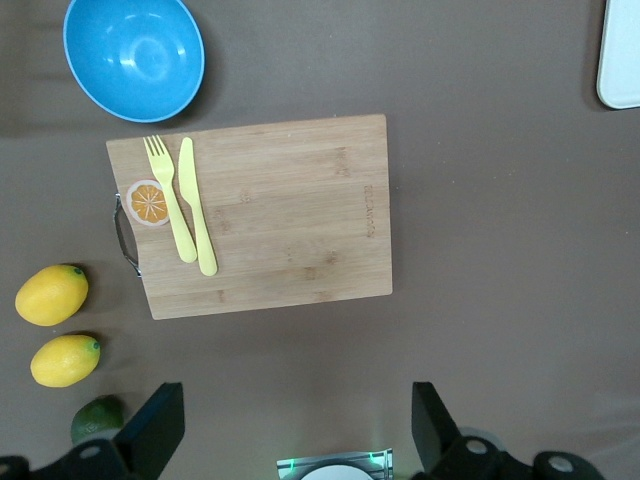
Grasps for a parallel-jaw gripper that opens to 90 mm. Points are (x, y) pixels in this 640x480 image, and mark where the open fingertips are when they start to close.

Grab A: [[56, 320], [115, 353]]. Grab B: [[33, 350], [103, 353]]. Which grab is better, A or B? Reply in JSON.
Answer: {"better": "B", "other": "slips"}

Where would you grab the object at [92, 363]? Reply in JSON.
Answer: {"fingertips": [[39, 340], [95, 376]]}

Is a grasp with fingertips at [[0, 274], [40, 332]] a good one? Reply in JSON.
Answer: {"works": false, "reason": "slips"}

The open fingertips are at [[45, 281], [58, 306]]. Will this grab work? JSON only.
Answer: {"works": false, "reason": "too_narrow"}

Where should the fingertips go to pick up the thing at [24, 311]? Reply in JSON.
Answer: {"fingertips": [[30, 266], [83, 316]]}

